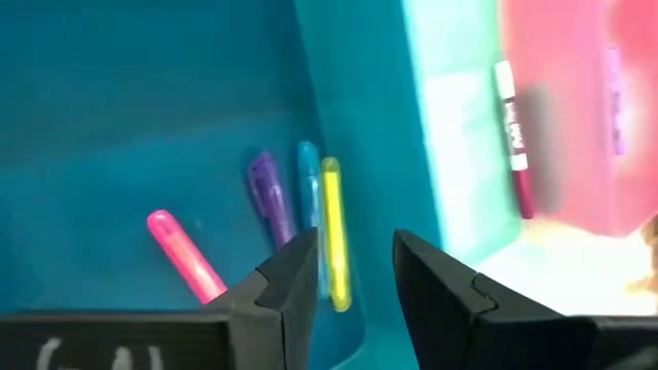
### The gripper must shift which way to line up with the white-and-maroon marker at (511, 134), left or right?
Hmm, right.

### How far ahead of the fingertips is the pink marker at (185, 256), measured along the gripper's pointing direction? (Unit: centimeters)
About 3.0 cm.

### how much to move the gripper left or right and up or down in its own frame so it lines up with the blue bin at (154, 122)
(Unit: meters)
The alignment correction needed for the blue bin at (154, 122) in the gripper's own frame is 0.088 m left and 0.032 m up.

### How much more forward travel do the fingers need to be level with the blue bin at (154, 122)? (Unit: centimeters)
5.1 cm in the pointing direction.

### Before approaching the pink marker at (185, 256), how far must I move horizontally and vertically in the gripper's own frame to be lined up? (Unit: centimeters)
Move the gripper 7.4 cm left and 2.3 cm down.

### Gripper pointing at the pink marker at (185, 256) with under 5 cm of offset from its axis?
no

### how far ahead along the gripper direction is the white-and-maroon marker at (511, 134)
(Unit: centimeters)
17.6 cm more.

